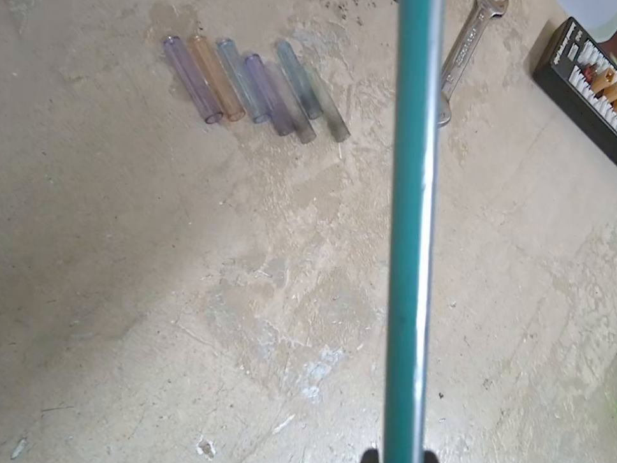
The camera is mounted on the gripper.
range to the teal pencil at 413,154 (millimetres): 64
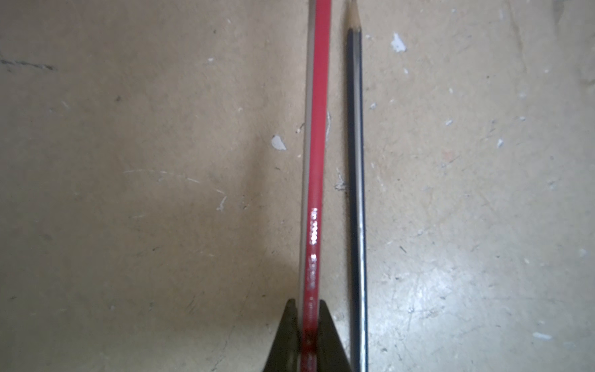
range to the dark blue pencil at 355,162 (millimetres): 104
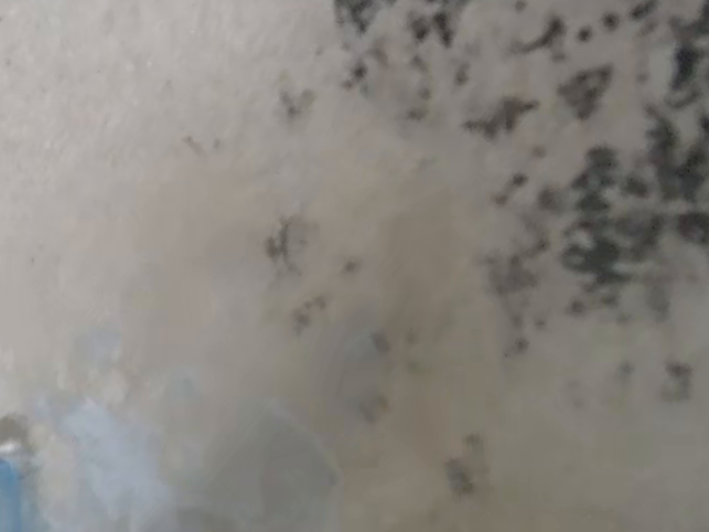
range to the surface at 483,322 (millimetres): 90
